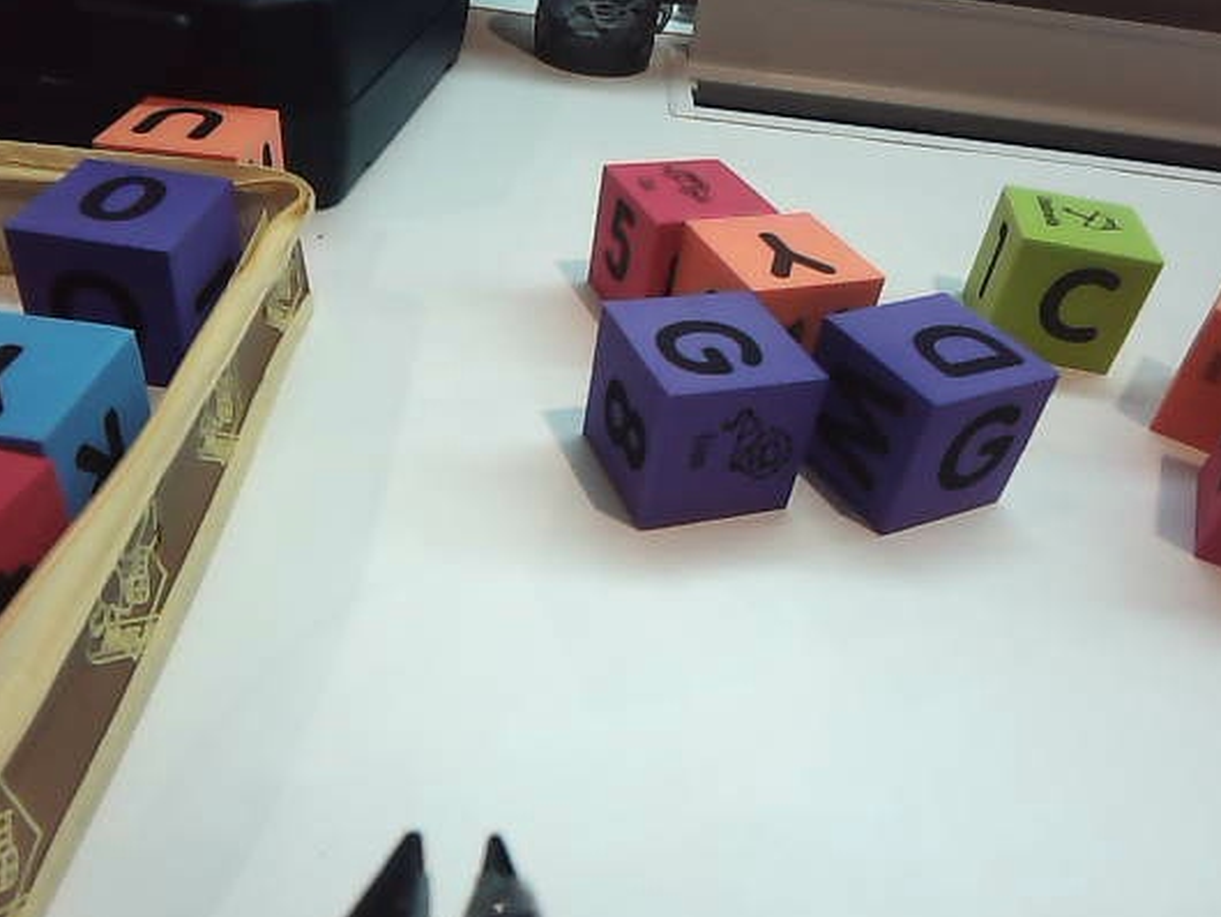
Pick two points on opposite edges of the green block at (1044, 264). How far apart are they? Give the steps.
Actual size ~ 6.3 cm
Endpoints: (984, 239), (1141, 306)
Apparent size = sqrt((1141 - 984)**2 + (306 - 239)**2) = 171 px
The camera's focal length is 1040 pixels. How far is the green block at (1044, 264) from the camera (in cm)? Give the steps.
Distance from the camera = focal length * actual size / apparent size = 1040 * 6.3 / 171 = 38.3 cm
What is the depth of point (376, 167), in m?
0.493
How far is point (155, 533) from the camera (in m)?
0.253
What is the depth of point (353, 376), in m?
0.357
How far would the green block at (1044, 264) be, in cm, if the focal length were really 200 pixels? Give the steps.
Distance from the camera = focal length * actual size / apparent size = 200 * 6.3 / 171 = 7.4 cm
